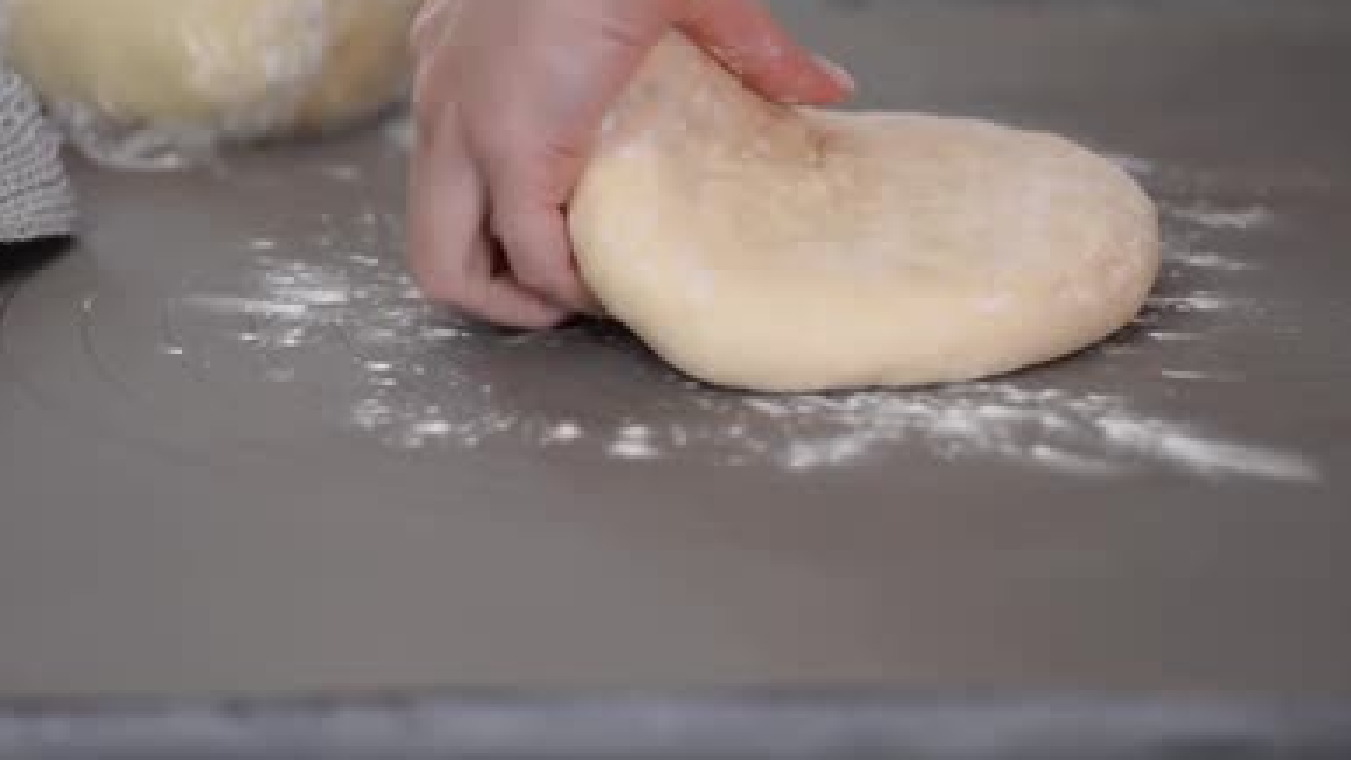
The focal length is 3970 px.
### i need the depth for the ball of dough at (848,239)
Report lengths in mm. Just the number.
1106

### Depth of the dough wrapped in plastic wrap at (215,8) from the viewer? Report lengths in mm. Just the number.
1255

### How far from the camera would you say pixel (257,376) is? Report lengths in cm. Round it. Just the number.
111

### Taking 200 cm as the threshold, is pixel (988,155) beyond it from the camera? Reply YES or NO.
NO

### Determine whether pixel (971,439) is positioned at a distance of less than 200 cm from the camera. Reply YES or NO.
YES

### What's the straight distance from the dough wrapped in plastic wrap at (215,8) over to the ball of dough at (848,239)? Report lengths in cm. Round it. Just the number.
26

